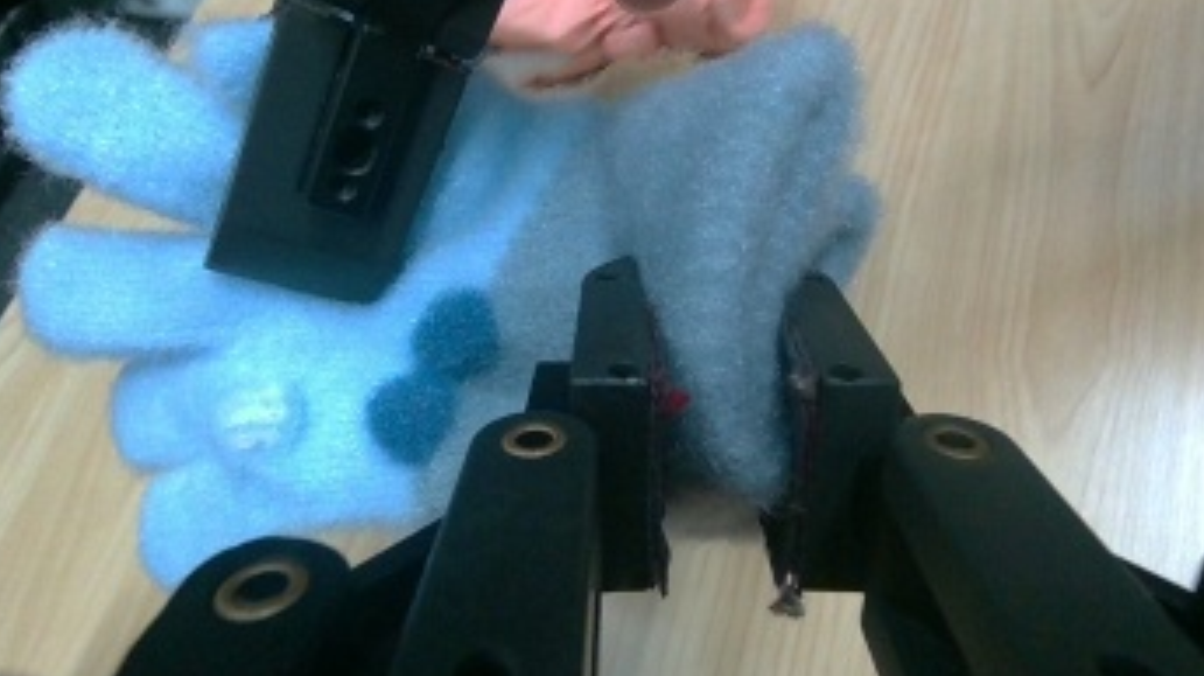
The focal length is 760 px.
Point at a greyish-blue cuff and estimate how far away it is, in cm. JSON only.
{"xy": [712, 208], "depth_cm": 9.1}
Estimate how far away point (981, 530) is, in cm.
5.9
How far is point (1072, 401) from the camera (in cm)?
21.9
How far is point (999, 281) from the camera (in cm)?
24.0
